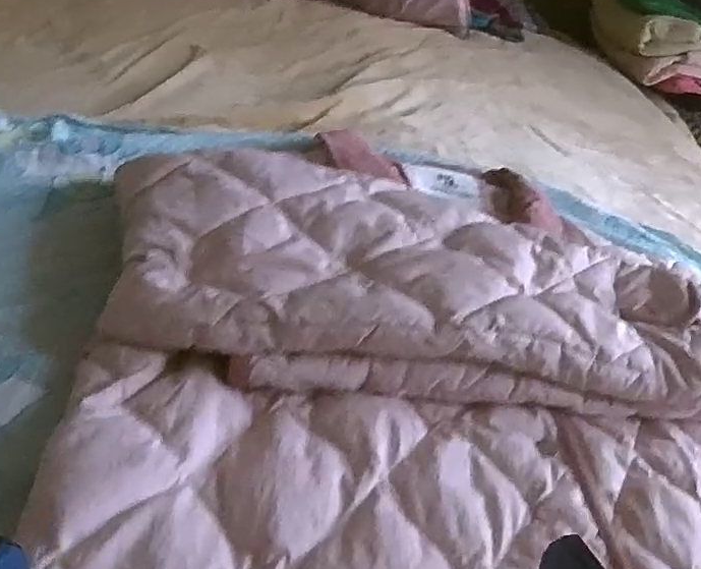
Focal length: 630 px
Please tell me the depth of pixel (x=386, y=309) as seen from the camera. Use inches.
Roughly 13.0 inches.

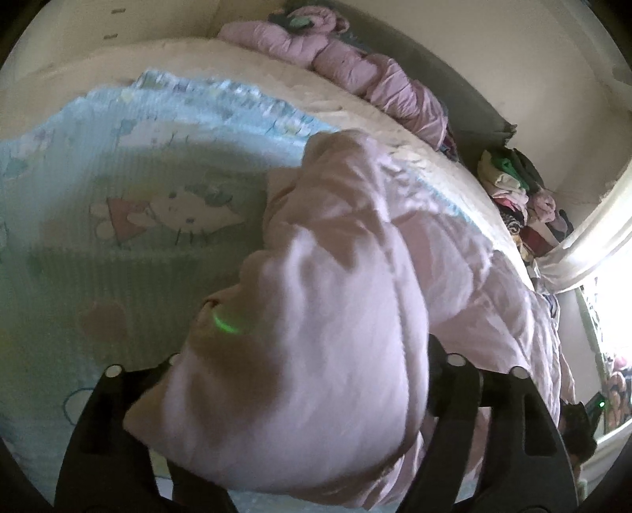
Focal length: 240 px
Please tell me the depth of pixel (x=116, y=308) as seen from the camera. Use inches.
Roughly 4.1 inches.

